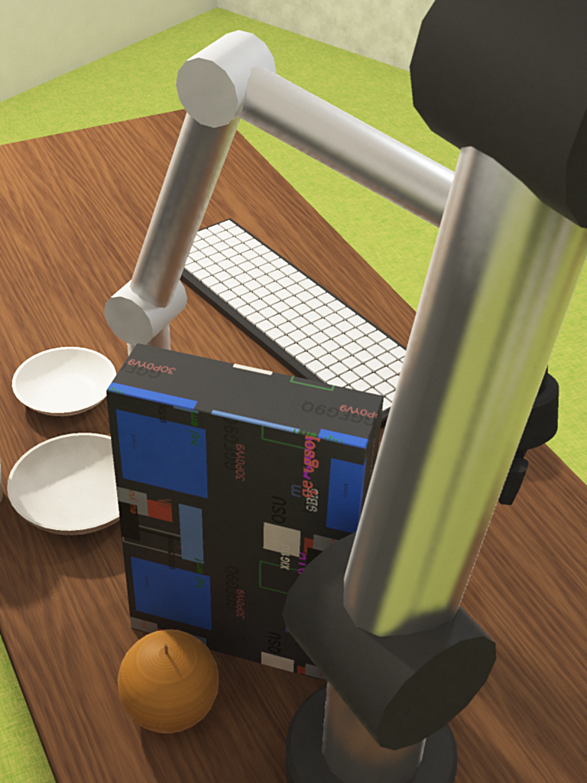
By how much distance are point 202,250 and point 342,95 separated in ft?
7.983

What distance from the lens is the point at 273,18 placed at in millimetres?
4114

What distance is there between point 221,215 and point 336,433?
0.811 meters

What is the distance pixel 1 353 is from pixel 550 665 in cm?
70.8

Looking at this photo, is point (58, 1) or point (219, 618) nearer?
point (219, 618)

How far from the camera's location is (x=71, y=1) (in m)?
3.644

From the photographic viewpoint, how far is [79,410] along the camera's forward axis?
116.4 cm

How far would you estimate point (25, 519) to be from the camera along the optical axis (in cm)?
103.4

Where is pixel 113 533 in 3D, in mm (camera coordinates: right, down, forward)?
(-176, 139, 1065)

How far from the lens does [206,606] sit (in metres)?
0.924

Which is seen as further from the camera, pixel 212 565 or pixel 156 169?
pixel 156 169

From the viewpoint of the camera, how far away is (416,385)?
0.618m

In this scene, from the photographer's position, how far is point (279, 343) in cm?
127.4

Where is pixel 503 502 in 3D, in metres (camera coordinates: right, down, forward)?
(0.180, 0.095, 0.931)

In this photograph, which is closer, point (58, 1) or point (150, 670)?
point (150, 670)

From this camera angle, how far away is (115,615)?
0.990 m

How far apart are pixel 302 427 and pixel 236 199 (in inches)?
33.15
